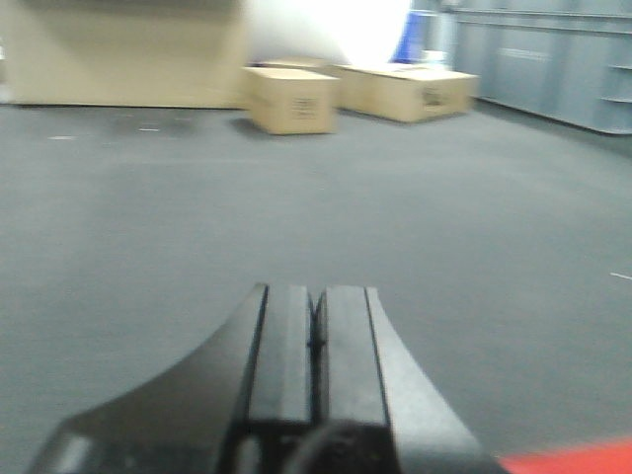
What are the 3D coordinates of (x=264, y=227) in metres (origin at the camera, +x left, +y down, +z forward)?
(0.039, 0.012, 0.482)

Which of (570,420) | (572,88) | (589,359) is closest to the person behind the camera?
(570,420)

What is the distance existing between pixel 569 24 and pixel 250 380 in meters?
1.151

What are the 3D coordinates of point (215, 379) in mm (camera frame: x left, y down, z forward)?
(14, 27, 80)

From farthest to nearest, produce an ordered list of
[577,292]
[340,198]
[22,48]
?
[22,48], [340,198], [577,292]

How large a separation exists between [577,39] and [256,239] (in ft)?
2.897

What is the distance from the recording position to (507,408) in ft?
0.916

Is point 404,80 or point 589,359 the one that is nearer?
point 589,359

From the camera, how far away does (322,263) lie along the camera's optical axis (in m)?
0.423

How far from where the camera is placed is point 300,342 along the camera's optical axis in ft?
0.314

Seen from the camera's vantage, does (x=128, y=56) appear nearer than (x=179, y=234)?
No

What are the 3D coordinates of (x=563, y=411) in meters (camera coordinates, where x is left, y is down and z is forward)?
(-0.148, 0.112, 0.280)

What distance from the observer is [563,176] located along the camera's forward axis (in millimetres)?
701

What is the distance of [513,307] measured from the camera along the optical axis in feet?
1.235

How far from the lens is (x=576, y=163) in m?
0.767

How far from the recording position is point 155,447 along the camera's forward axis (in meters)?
0.060

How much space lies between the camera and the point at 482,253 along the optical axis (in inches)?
18.12

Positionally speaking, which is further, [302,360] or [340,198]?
[340,198]

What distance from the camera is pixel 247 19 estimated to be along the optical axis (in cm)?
93.8

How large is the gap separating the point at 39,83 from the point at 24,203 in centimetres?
46.0

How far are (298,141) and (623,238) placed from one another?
46.1 cm

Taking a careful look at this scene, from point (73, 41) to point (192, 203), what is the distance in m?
0.521

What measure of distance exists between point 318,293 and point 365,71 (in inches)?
28.66
